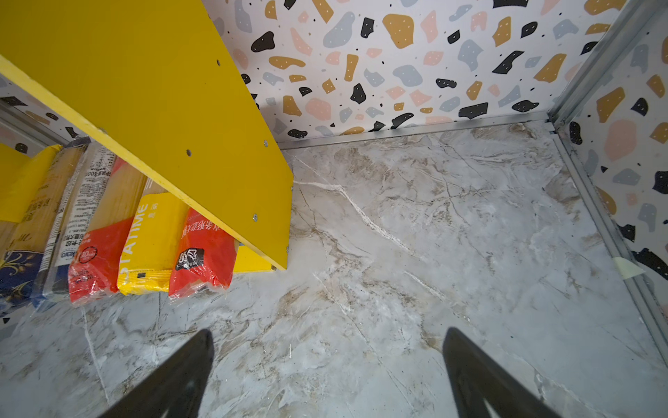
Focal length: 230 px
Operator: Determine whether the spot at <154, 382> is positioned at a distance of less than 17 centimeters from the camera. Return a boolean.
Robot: True
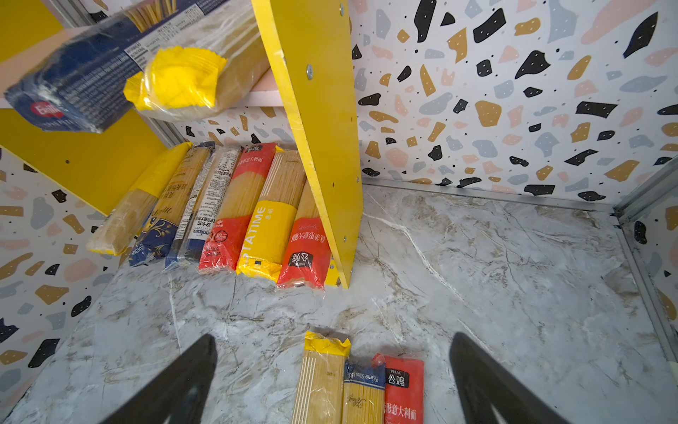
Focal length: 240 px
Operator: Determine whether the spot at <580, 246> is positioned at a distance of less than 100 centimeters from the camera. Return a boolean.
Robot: True
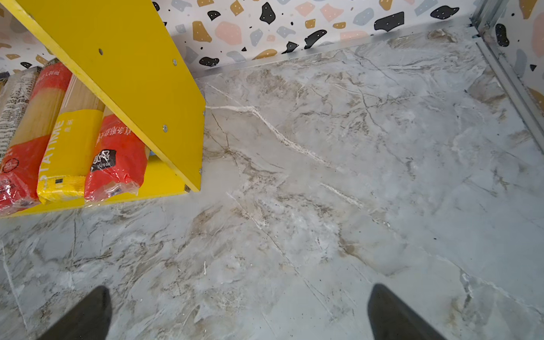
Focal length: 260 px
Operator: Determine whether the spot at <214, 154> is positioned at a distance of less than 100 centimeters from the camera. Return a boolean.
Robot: True
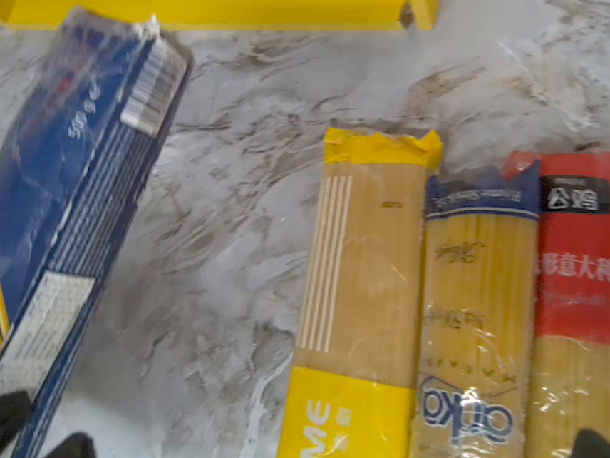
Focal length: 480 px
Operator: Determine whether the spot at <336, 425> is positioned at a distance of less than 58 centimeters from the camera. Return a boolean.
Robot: True
